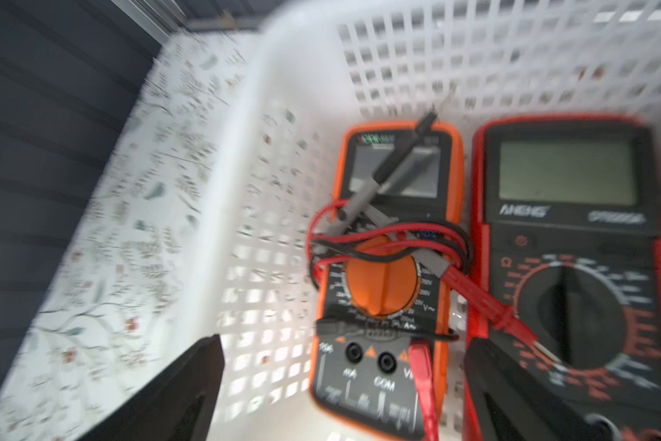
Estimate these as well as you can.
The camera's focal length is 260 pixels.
If the orange-cased multimeter at [392, 295] tows the red-and-black multimeter at [572, 248] behind it, which way is the pair heading in the image, left or right?
Answer: left
Say the basket at [618, 44] is blown rightward. Does it drift toward the middle or the edge of the image?
Answer: the edge
Would the basket at [618, 44] be on the right or left hand side of a person facing the camera head-on?
Answer: left
If the orange-cased multimeter at [392, 295] is tapped gently on its left side as the camera sees it, so it shifts a bit, are the red-and-black multimeter at [572, 248] and the orange-cased multimeter at [392, 295] further apart or closer together afterwards?
Answer: closer together
